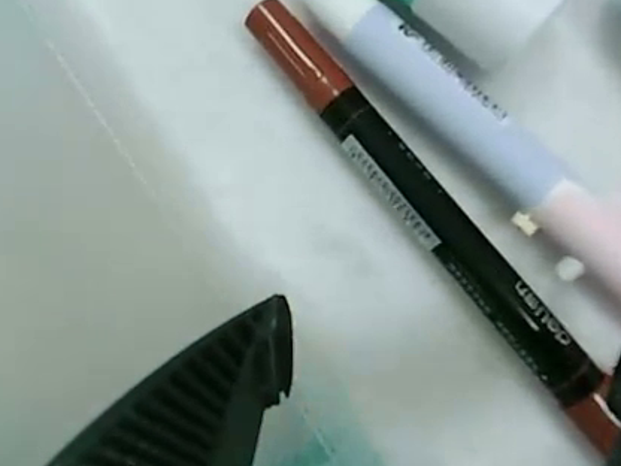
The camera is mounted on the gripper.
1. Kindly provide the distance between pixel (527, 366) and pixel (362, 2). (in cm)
The segment joining pixel (527, 366) and pixel (362, 2) has a length of 8.6 centimetres.
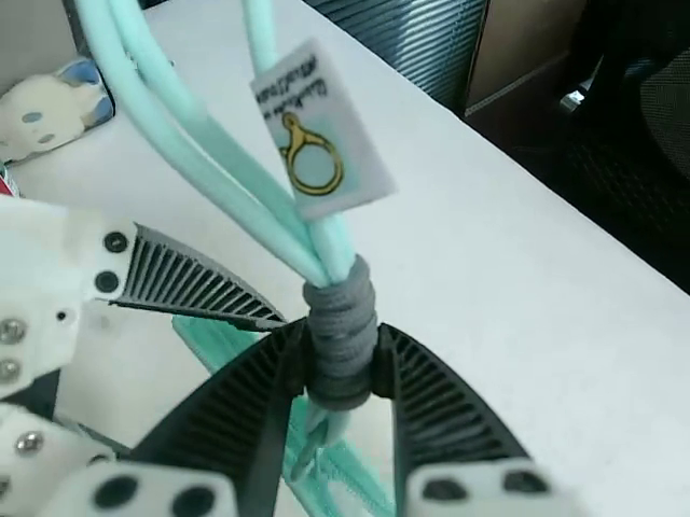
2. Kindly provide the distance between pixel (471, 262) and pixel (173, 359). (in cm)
The segment joining pixel (471, 262) and pixel (173, 359) has a length of 27.3 centimetres.
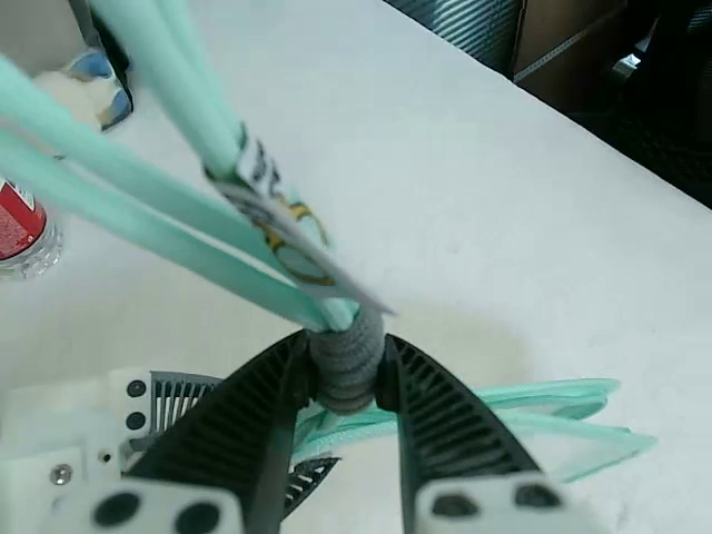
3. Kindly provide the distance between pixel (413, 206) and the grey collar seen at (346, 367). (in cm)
The segment joining pixel (413, 206) and the grey collar seen at (346, 367) has a length of 32.3 centimetres.
